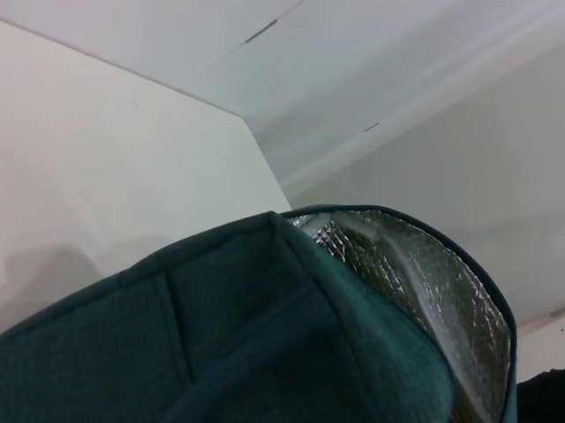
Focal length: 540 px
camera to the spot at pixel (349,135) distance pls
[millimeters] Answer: Approx. 1254 millimeters
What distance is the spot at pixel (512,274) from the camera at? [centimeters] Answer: Approx. 150.7 centimeters
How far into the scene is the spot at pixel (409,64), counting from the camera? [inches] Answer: Approx. 38.4 inches
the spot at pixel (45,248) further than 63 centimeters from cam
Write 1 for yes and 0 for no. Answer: 0
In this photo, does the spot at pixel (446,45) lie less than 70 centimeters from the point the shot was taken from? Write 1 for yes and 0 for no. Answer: 0
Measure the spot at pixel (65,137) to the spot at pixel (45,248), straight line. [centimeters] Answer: Approx. 11.1 centimeters
